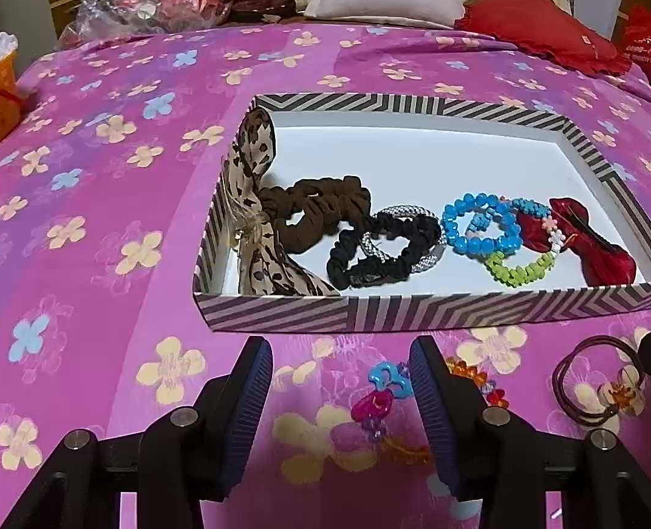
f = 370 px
Along the camera's viewing axis, the striped tray seen at (439, 313) is 18.6 centimetres out.
The spot at (96, 206) is at a depth of 28.0 centimetres.
Of the spot at (228, 164) and the spot at (501, 390), the more remote from the camera is the spot at (228, 164).
The spot at (558, 22) lies at roughly 57.2 centimetres from the camera.
Along the camera's viewing axis, the spot at (312, 190) is 25.7 centimetres out.
The spot at (89, 66) appears at a camera distance of 53.7 centimetres.
In this image, the depth of the spot at (633, 277) is roughly 19.8 centimetres.
